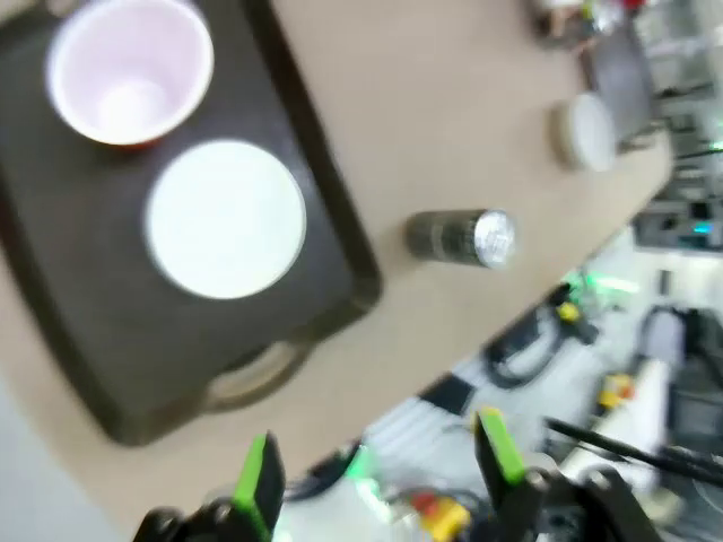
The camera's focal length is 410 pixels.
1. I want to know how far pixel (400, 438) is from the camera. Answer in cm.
The estimated depth of pixel (400, 438) from the camera is 70.3 centimeters.
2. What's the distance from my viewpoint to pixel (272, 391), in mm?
Pixel (272, 391) lies at roughly 360 millimeters from the camera.
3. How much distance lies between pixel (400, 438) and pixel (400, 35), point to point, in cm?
The 3D distance between pixel (400, 438) and pixel (400, 35) comes to 63.5 centimeters.
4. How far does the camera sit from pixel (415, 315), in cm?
Seen from the camera, pixel (415, 315) lies at a depth of 41.8 centimeters.
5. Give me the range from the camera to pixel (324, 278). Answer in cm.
The z-distance from the camera to pixel (324, 278) is 36.7 centimeters.
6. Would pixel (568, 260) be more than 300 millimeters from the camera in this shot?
Yes.
